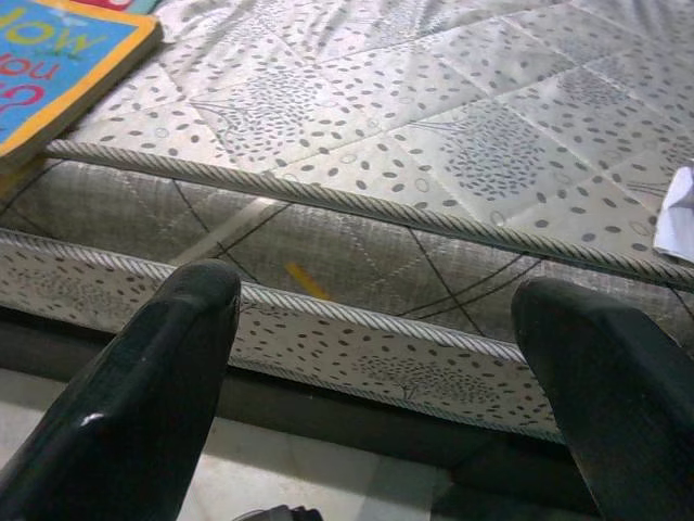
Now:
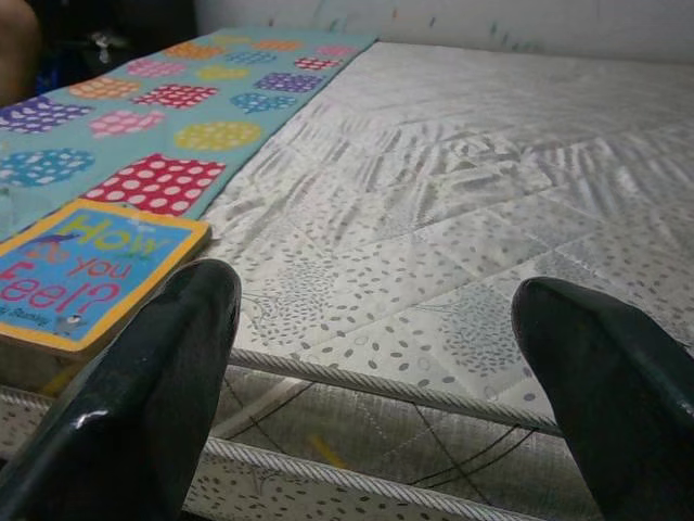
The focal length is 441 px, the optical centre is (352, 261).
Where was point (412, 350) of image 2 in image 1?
[408, 170]
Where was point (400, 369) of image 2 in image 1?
[394, 190]
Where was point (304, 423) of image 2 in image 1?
[280, 250]
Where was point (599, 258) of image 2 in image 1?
[634, 78]
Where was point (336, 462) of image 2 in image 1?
[318, 293]
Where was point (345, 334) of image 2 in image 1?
[329, 152]
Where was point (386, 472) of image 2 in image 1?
[373, 303]
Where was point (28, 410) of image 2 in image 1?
out of view
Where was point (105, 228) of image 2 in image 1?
[19, 18]
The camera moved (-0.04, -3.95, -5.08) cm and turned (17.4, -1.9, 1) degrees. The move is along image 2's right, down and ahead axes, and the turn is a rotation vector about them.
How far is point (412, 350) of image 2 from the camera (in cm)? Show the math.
Match in image 1: (408, 170)
Lens distortion: small
With the camera's turn undone = (408, 170) rotated by (-17.4, 1.9, -1) degrees = (422, 304)
Parallax in y = 304 - 350 = -46 px
Pixels from centre = 304 - 261 = 43 px
Depth = (focal length * move down - pixels from centre * move ahead) / parallax = (441 * (-3.95) - 43 * (-5.08)) / (-46) = (-1741.95 - (-218.44)) / (-46) = -1523.51 / (-46) = 33.1 cm
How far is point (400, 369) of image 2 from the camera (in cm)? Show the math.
Match in image 1: (394, 190)
Lens distortion: small
With the camera's turn undone = (394, 190) rotated by (-17.4, 1.9, -1) degrees = (409, 324)
Parallax in y = 324 - 369 = -45 px
Pixels from centre = 324 - 261 = 63 px
Depth = (focal length * move down - pixels from centre * move ahead) / parallax = (441 * (-3.95) - 63 * (-5.08)) / (-45) = (-1741.95 - (-320.04)) / (-45) = -1421.91 / (-45) = 31.6 cm
